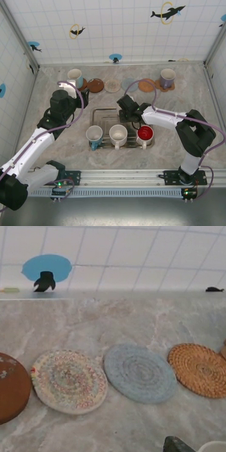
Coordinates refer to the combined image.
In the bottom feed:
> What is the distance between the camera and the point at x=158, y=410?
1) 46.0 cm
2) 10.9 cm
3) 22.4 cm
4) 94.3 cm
1
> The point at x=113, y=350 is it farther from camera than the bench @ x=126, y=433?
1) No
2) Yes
2
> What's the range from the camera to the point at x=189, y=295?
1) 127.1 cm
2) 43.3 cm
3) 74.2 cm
3
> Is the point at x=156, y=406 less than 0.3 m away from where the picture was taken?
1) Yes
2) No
2
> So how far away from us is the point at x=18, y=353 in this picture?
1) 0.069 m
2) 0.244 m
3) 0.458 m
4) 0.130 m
3
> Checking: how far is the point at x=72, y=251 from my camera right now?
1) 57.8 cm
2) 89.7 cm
1
